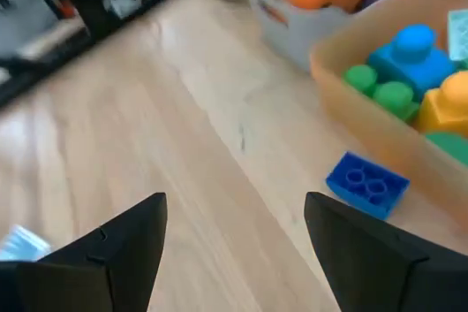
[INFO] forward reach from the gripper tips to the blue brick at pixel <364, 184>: 9.4 cm
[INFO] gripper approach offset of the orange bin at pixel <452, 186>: 5.7 cm
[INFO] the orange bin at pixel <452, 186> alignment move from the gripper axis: right 13.8 cm, then down 2.3 cm
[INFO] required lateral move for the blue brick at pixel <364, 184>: right
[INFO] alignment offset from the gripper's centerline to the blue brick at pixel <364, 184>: right 10.6 cm, then down 3.9 cm
